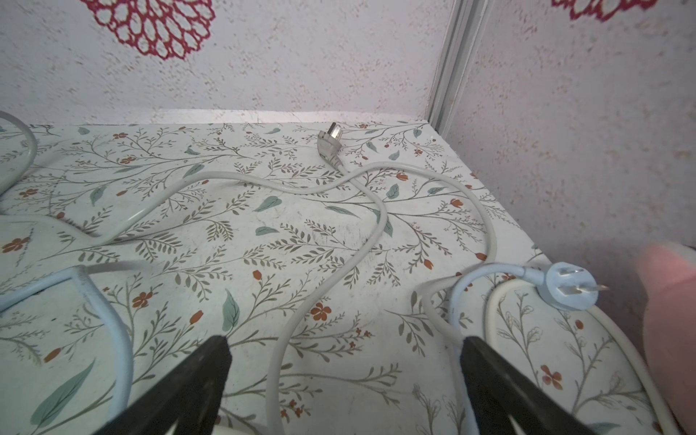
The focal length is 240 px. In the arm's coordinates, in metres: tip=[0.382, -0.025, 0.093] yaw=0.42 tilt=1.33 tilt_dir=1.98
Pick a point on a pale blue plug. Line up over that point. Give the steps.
Pale blue plug: at (568, 285)
Spot straight below the gripper: (340, 412)
Offset right in the picture ~ 0.182 m
Offset up in the picture ~ 0.076 m
Picture right, in the arm's axes = (cos(yaw), sin(yaw)) = (cos(0.42), sin(0.42)) = (0.913, 0.408)
Picture up, in the arm's axes = (-sin(yaw), cos(yaw)) = (-0.408, 0.913)
Move = offset right * picture right + offset up * picture up = 0.182 * (0.913, 0.408) + 0.076 * (-0.408, 0.913) = (0.135, 0.144) m
New position = tip + move = (0.382, -0.025) + (0.135, 0.144) = (0.517, 0.119) m
Length of the move = sqrt(0.135**2 + 0.144**2) = 0.197 m
Lined up before the move (within 0.02 m)? 0.197 >= 0.02, so no
